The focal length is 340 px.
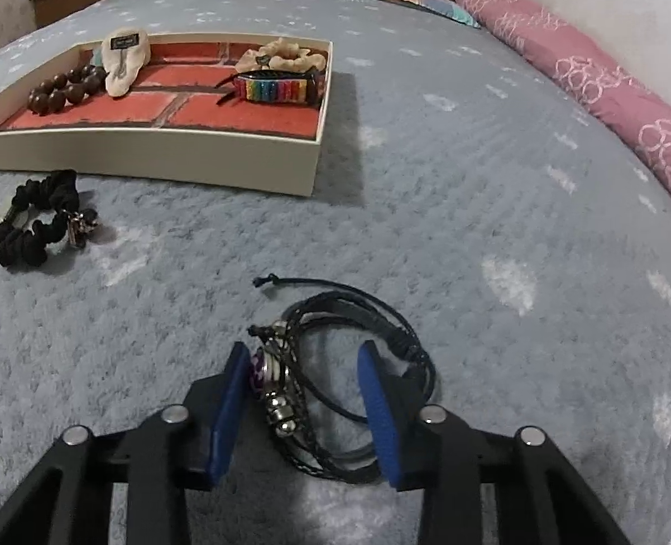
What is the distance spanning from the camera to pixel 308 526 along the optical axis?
0.085m

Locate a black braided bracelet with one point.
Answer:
[346,385]

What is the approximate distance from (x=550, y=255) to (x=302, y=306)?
0.162 meters

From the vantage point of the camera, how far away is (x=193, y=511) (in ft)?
0.270

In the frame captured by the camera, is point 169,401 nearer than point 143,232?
Yes

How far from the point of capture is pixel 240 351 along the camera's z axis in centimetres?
10.8

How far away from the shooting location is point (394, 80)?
341 millimetres

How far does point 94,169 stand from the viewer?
0.166 metres

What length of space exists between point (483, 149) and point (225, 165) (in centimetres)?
21.3

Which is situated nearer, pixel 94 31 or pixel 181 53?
pixel 181 53

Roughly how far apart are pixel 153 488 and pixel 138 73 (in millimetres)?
377

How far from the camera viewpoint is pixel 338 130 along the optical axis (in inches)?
9.47

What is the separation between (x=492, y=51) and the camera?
71.7 cm

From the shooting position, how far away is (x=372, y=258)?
0.165 meters

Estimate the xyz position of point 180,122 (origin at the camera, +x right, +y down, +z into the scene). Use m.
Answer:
(-0.112, -0.110, 0.216)

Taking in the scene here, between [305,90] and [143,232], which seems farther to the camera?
[305,90]

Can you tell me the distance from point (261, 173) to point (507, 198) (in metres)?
0.167

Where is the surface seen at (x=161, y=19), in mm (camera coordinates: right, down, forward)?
(-355, -538, 512)
